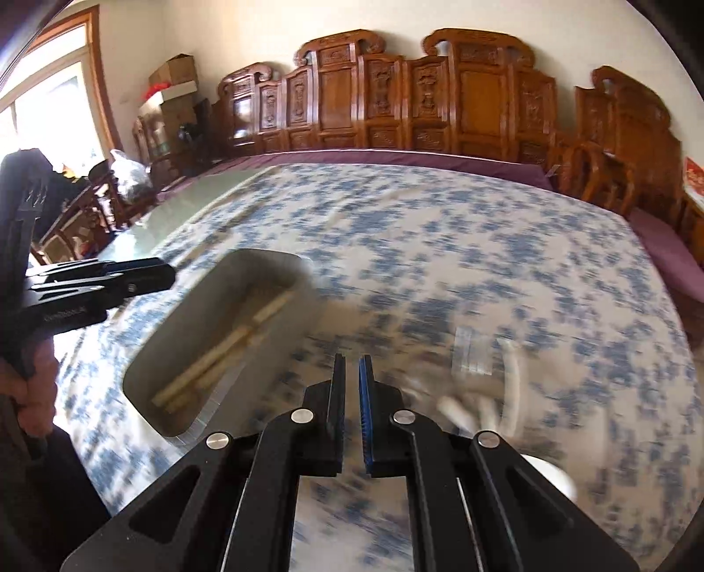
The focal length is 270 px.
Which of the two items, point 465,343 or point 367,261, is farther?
point 367,261

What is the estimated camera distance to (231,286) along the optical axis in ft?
1.010

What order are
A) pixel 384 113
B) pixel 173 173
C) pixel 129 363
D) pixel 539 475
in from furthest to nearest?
pixel 173 173, pixel 384 113, pixel 129 363, pixel 539 475

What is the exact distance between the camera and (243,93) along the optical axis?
1.298m

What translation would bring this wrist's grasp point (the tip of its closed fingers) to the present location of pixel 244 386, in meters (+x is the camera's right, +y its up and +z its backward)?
(-0.081, -0.031, -0.057)

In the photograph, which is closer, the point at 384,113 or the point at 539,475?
the point at 539,475

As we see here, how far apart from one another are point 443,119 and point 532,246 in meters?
0.979

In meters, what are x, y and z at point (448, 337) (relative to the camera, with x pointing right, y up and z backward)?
(0.091, -0.038, -0.240)

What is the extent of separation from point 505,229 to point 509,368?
247 mm

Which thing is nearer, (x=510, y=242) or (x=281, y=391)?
(x=281, y=391)

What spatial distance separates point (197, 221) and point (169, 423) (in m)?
0.475

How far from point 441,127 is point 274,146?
982mm

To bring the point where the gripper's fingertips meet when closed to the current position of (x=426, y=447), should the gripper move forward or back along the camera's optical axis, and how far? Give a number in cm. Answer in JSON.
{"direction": "back", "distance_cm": 6.5}

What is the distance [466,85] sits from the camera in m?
0.835

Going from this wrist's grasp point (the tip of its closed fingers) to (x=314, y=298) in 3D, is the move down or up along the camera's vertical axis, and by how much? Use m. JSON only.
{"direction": "up", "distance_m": 0.036}

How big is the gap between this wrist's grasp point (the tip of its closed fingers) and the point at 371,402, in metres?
0.041

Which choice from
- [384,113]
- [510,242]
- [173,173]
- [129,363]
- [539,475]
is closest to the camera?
[539,475]

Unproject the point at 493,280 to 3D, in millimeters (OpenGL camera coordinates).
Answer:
(167, 19, -286)

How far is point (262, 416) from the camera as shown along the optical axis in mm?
205

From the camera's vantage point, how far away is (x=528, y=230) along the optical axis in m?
0.354

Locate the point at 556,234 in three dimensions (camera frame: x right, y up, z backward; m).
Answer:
(0.338, 0.102, -0.341)

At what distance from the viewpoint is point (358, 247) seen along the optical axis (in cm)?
36.1

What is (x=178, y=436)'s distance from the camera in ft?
0.606

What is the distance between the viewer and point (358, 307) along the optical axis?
282 millimetres

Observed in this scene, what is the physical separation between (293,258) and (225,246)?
218 mm

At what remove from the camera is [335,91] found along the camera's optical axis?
3.613 feet

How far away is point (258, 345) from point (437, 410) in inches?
5.83
